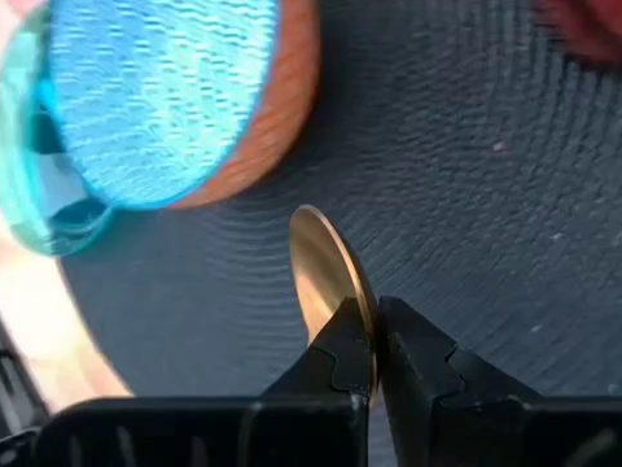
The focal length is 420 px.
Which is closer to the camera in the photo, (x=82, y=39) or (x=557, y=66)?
(x=557, y=66)

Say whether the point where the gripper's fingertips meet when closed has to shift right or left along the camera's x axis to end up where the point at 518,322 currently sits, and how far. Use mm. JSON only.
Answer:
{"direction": "right", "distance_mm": 54}

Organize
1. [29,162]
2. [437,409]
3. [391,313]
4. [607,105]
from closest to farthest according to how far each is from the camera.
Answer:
[437,409]
[391,313]
[607,105]
[29,162]

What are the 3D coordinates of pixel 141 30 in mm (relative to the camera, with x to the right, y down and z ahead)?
(-61, -73, 155)

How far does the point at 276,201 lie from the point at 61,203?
0.176 meters

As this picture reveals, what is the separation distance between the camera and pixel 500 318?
5.62 inches

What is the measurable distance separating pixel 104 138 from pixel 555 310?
17.5cm

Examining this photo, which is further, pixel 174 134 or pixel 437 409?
pixel 174 134

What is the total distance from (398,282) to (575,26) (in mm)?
105

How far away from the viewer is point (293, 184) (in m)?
0.189

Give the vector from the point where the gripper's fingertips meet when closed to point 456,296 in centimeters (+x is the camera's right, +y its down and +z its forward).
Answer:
(3.6, 0.4, 4.2)

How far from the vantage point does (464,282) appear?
149 millimetres

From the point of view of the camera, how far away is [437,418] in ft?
0.202

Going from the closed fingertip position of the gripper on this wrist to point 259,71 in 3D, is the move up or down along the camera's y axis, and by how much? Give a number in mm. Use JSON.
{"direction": "up", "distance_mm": 68}

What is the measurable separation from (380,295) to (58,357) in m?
0.251

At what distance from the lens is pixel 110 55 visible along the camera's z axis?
0.165 m

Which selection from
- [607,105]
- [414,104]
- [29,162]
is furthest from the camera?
[29,162]

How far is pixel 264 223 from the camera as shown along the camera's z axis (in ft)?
0.649

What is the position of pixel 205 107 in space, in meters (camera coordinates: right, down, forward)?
(-0.034, -0.041, 0.139)

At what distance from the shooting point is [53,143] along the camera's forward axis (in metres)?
0.292

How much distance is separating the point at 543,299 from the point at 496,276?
0.64 inches

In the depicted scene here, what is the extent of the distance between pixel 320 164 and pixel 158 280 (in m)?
0.120

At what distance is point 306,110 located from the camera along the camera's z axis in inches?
6.11

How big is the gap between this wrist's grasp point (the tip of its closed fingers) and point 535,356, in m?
0.069

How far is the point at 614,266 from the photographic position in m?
0.124

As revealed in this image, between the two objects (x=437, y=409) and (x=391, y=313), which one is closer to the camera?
(x=437, y=409)

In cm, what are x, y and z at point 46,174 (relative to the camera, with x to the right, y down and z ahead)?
(-18.0, -4.0, 29.7)
